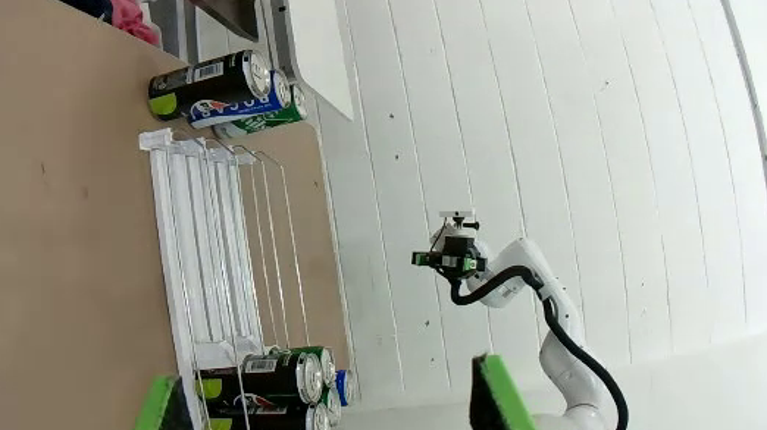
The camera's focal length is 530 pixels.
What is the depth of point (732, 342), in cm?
174.8
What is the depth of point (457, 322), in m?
2.076
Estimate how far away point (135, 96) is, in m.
0.555
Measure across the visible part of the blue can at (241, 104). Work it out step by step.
Actual size ~ 13.6 cm
Endpoints: (192, 126), (288, 84)
Apparent size = sqrt((288 - 192)**2 + (126 - 84)**2) = 105 px
